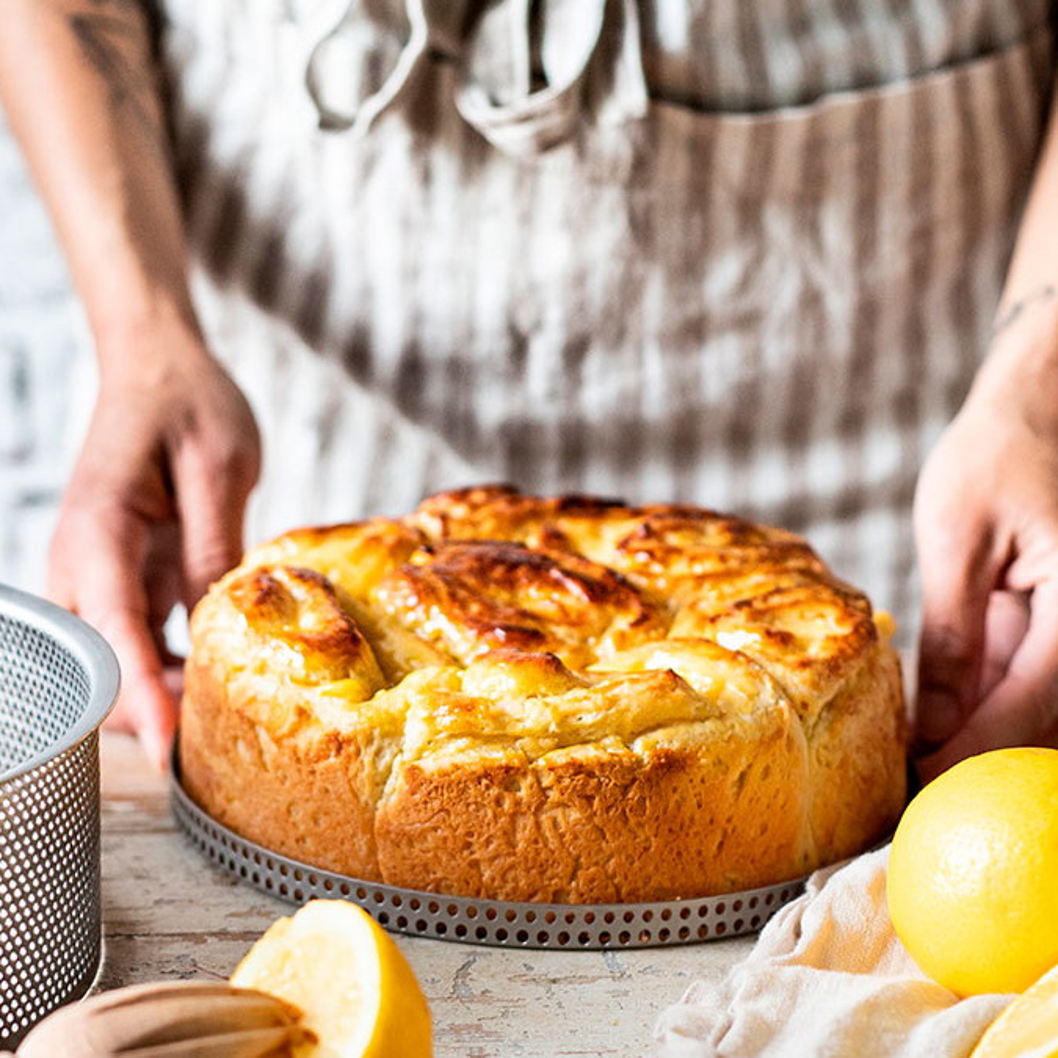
**Question:** If you stretched a string from the spot at (x=751, y=320) straight to the golden brioche crust near (x=546, y=701), how long would it be (cm)? Answer in JSON.
**Answer:** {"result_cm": 40.2}

**Question:** Give the depth of the spot at (x=267, y=300) relative to the camera. Report lengths in cm. Answer in JSON.
**Answer:** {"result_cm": 122.6}

**Question:** The lemon near (x=1022, y=867) — depth (cm)? Answer in JSON.
**Answer:** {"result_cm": 75.6}

**Question:** I want to know how far the golden brioche crust is from the camera. Report lengths in cm. Answer in JSON.
**Answer:** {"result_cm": 84.1}

**Question:** How far into the scene is the spot at (x=1038, y=364), counting from the camera (cm)? Answer in JSON.
**Answer:** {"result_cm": 106.0}

**Question:** Quick one: depth of the spot at (x=79, y=195) (cm)? Answer in JSON.
**Answer:** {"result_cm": 113.9}

**Question:** How far away does the spot at (x=751, y=320) sit from the point where this was shot (cm)? Answer in JSON.
**Answer:** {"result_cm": 120.1}

